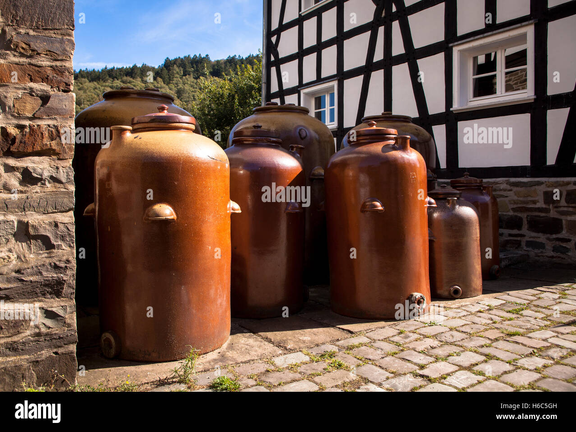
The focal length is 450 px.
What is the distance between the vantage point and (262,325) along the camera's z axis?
373 centimetres

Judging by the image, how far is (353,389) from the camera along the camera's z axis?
97.7 inches

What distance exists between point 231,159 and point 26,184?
184 centimetres

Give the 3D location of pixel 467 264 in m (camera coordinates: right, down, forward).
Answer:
(1.83, 0.50, 4.56)

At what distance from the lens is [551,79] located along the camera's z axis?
20.5ft

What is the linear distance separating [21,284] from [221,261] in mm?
1246

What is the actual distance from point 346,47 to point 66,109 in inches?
319

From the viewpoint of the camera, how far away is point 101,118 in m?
4.07

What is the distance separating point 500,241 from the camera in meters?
6.86

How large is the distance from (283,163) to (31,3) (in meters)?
2.20

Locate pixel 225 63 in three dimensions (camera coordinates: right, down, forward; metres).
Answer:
(-7.36, -17.99, 52.59)

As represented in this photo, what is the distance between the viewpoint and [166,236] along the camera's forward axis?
9.41ft

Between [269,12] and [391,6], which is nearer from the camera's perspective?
[391,6]

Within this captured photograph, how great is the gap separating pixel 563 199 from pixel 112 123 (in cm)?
576

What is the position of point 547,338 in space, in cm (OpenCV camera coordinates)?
(193, 91, 333)

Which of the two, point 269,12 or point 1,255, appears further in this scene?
point 269,12

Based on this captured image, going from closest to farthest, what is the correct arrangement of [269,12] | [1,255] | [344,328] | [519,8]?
[1,255] → [344,328] → [519,8] → [269,12]

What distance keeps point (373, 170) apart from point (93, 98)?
34.4m

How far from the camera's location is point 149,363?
9.43ft

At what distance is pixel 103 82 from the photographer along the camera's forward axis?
136ft

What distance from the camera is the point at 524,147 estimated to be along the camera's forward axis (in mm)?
6528

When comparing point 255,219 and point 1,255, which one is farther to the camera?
point 255,219

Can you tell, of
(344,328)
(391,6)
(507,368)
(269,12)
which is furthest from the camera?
(269,12)
